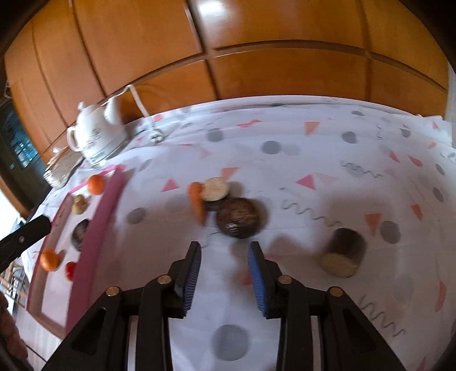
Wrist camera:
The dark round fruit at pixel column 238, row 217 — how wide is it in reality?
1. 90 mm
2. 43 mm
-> 2. 43 mm
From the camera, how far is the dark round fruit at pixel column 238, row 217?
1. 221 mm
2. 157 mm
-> 2. 157 mm
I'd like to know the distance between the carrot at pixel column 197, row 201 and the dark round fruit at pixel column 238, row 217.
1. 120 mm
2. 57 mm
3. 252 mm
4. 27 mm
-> 2. 57 mm
